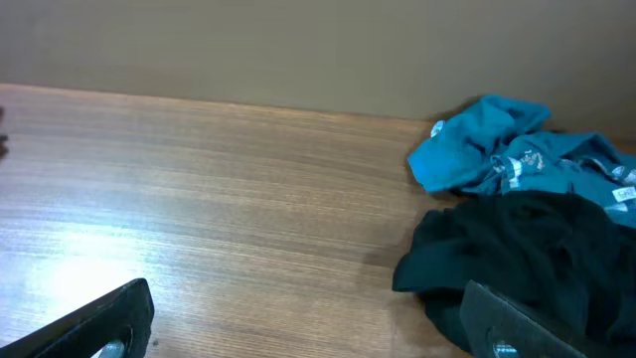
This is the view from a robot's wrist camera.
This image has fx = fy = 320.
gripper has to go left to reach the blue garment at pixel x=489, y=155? no
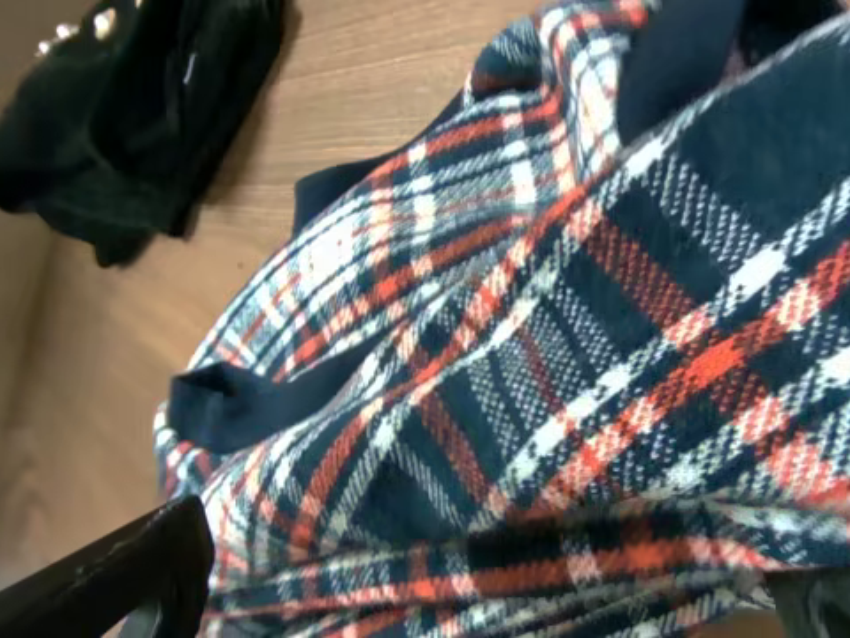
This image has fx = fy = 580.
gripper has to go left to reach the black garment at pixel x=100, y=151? yes
